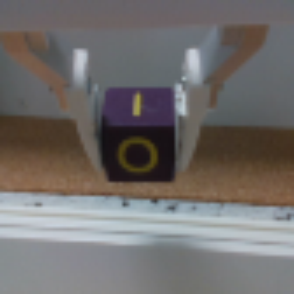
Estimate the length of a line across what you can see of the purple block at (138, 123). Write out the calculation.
True span: about 5.0 cm
Edges: (138, 89), (138, 180)
Span in pixels = 180 - 89 = 91 px
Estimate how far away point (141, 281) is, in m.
0.227
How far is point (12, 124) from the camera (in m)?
0.507
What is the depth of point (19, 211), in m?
0.261
